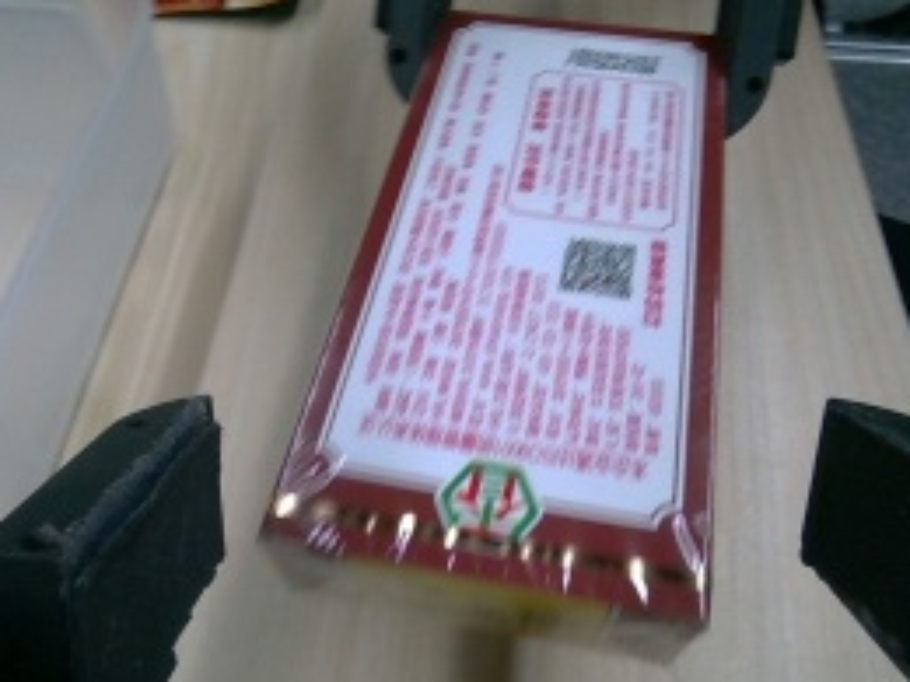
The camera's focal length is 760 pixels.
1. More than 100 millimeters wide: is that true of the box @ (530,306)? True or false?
False
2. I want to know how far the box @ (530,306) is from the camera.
125 millimeters
